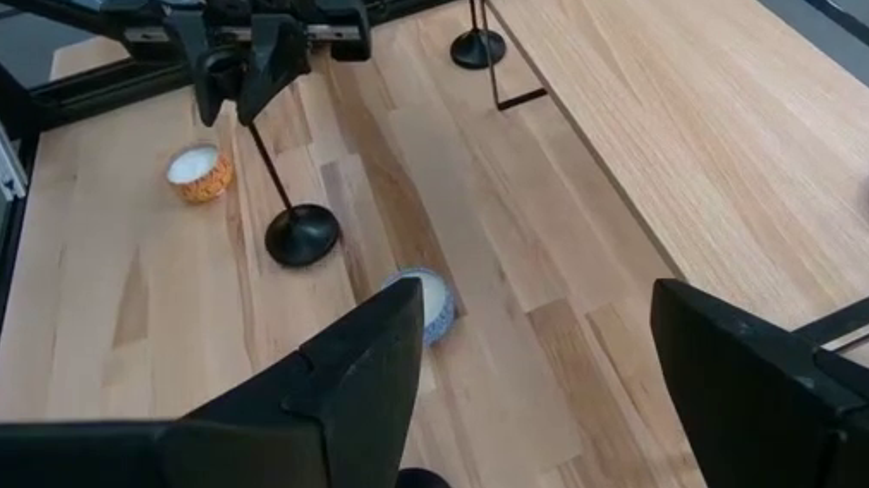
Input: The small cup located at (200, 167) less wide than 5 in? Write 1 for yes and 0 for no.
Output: 1
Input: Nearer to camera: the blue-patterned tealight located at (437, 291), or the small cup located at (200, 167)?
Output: the blue-patterned tealight
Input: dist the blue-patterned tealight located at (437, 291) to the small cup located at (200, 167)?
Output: approximately 11.9 in
